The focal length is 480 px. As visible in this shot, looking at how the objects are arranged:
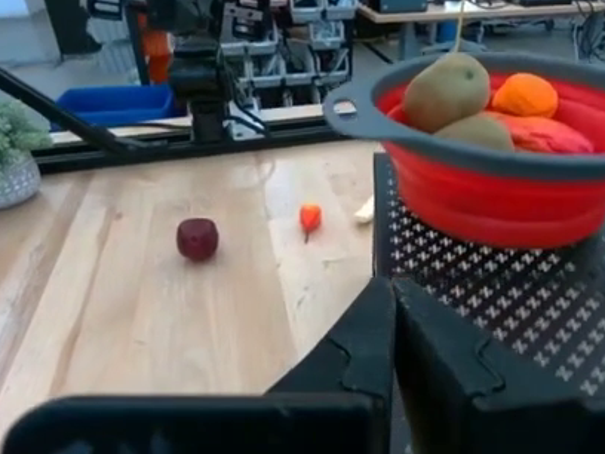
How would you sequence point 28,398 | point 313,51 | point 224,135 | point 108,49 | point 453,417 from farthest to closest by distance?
point 108,49
point 313,51
point 224,135
point 28,398
point 453,417

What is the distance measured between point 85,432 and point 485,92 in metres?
0.32

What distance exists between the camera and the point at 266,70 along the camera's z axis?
2376mm

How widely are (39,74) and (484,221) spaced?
165.10 inches

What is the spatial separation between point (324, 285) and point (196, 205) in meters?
0.24

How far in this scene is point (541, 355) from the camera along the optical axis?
0.728ft

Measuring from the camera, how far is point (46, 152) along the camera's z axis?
2.492 feet

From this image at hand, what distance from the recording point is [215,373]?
1.324ft

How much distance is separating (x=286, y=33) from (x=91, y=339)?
84.21 inches

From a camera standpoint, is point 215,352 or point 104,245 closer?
point 215,352

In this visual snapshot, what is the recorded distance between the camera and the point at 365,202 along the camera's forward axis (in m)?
0.62

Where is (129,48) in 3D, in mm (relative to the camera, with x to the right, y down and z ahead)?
(-946, -988, 2686)

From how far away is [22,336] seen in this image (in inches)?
18.02

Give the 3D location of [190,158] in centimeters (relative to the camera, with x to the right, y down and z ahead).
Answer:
(-17.3, -10.9, 76.3)

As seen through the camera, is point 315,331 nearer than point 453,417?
No

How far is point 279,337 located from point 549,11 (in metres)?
2.50

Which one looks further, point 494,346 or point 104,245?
point 104,245

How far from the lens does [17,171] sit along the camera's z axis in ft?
2.06

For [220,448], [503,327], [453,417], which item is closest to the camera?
[220,448]

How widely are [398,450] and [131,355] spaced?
29.8 centimetres

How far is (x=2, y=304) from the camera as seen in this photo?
0.50m

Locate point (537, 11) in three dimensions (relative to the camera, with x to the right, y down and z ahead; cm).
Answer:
(117.2, -107.6, 225.5)

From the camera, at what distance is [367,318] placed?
0.267 feet
